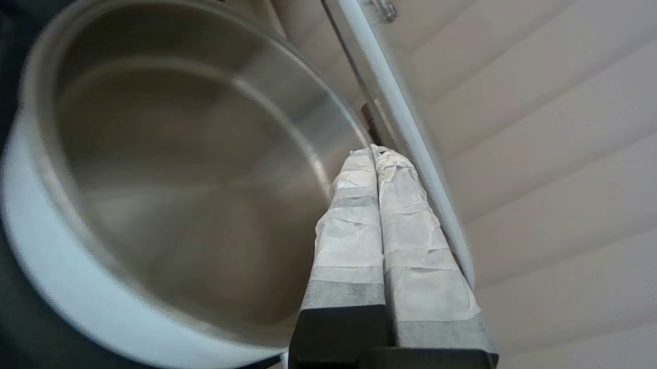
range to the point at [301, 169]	46.1 centimetres
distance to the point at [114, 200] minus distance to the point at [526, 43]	-6.2 centimetres
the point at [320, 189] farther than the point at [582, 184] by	11.1 centimetres
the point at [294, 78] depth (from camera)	44.0 centimetres
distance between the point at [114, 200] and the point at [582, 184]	42.5 centimetres
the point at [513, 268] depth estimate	39.7 centimetres
